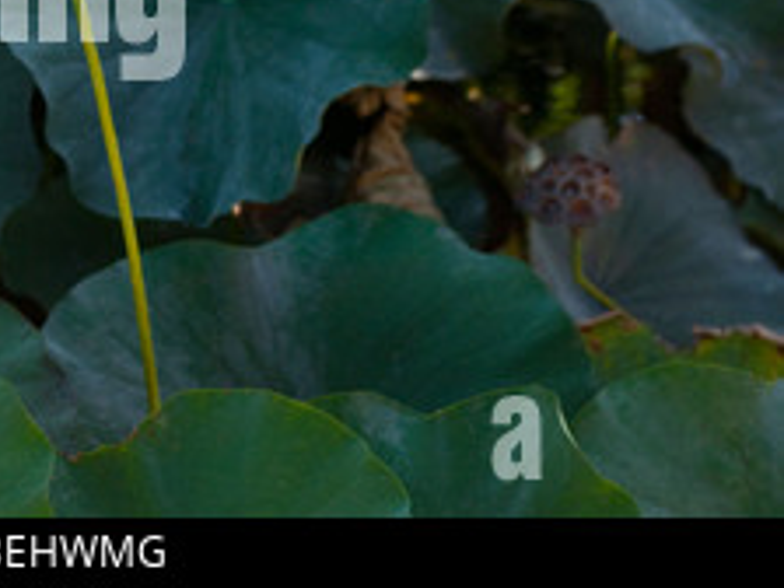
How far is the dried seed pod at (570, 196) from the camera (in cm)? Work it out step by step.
Edges: (519, 192), (621, 192)
Actual span ≈ 8.1 cm
Apparent span = 621 - 519 = 102 px
Focal length ≈ 3680 px
Depth = focal length · actual span / apparent span = 3680 · 8.1 / 102 = 292.2 cm
